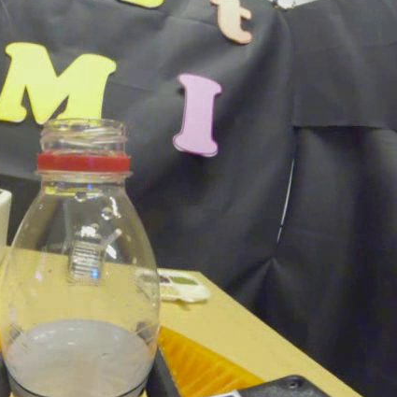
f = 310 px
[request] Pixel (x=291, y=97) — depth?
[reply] roughly 46.4 inches
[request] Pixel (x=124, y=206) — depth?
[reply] roughly 3.7 inches
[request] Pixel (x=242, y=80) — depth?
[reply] roughly 41.0 inches
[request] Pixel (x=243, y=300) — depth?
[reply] roughly 43.6 inches
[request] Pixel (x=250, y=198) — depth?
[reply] roughly 42.1 inches
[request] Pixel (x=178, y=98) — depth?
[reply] roughly 36.5 inches
